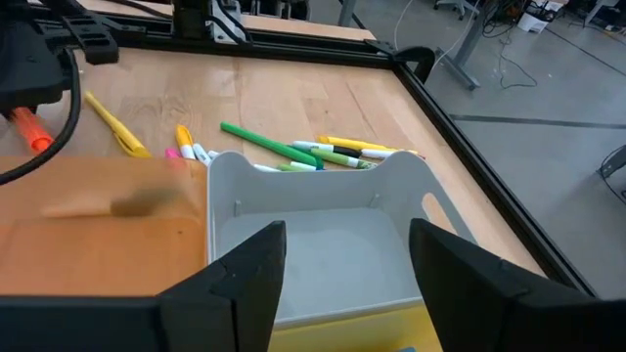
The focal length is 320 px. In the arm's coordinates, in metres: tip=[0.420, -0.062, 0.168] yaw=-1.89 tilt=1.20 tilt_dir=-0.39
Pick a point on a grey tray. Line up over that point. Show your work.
Grey tray: at (323, 243)
Where the gripper would land: below the picture
Error right in the picture ≈ 0.027 m
Error up in the picture ≈ 0.113 m
Picture right, in the arm's axes = (cos(yaw), sin(yaw)) = (cos(-1.89), sin(-1.89)) = (-0.314, -0.949)
Picture up, in the arm's axes = (-sin(yaw), cos(yaw)) = (0.949, -0.314)
Move = error right × picture right + error up × picture up = 0.027 × (-0.314, -0.949) + 0.113 × (0.949, -0.314) = (0.099, -0.061) m
Goal = tip + move = (0.420, -0.062) + (0.099, -0.061) = (0.519, -0.123) m
Distance to move = √(0.099² + (-0.061)²) = 0.116 m
Lined up before the move (within 0.02 m)? 0.116 ≥ 0.02, so no
